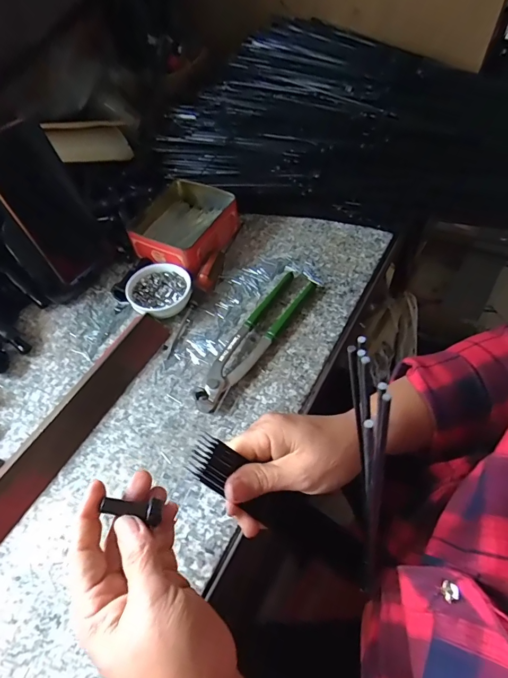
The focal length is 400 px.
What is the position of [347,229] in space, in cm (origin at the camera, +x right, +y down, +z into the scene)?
(12.9, -15.0, 54.8)

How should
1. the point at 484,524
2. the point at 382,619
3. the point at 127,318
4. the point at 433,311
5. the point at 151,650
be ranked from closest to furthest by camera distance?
the point at 151,650, the point at 484,524, the point at 382,619, the point at 127,318, the point at 433,311

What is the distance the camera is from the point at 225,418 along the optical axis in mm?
388

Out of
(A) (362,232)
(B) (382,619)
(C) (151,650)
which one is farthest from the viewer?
(A) (362,232)

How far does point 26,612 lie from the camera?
301mm

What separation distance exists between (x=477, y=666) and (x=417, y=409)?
0.534ft

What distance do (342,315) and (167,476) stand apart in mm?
254

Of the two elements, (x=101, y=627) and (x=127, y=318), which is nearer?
(x=101, y=627)

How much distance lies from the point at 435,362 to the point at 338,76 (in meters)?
0.47

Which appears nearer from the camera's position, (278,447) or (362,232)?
(278,447)

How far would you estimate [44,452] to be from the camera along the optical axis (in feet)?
1.18

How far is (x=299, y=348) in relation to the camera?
432 millimetres

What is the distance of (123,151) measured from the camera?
25.32 inches

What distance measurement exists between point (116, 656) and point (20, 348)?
13.28 inches

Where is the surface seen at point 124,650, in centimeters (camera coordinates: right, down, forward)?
(-6.5, 15.6, 20.0)

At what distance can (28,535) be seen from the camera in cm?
33.2

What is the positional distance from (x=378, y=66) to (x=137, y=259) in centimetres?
44.5

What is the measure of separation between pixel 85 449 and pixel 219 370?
0.15m

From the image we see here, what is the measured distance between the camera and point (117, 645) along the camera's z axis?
202 mm

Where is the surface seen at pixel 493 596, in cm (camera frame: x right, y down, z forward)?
(13.5, 14.5, 22.4)

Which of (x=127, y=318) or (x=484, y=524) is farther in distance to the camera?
(x=127, y=318)

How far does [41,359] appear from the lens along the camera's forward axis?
0.44 m

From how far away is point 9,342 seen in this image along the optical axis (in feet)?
1.44
